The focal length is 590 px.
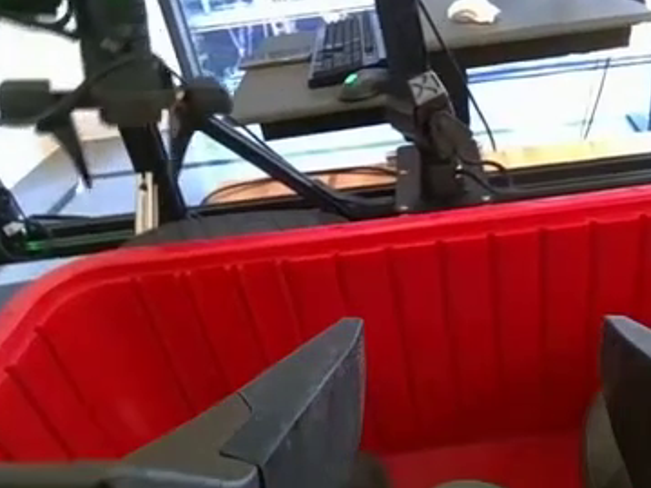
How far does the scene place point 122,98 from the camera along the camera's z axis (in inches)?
20.70

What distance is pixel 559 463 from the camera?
41.7 centimetres

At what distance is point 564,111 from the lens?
270.3 centimetres

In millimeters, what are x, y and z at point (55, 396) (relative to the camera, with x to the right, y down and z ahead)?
(-150, 86, 364)

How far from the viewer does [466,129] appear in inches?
28.59

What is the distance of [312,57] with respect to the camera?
1212mm

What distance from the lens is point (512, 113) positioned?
280.1 centimetres

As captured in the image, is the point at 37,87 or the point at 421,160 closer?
the point at 37,87

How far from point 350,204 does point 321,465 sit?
26.90 inches

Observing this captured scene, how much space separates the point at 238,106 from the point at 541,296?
0.831 meters

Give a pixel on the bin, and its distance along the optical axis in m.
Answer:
(441, 302), 0.380 m

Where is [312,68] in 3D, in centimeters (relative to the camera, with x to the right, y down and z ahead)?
(-2.0, -34.0, 114.9)

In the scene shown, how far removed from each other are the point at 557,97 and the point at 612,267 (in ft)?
9.269

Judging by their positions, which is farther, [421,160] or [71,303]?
[421,160]

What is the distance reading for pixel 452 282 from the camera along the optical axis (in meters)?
0.372

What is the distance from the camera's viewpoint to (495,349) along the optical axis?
398 millimetres
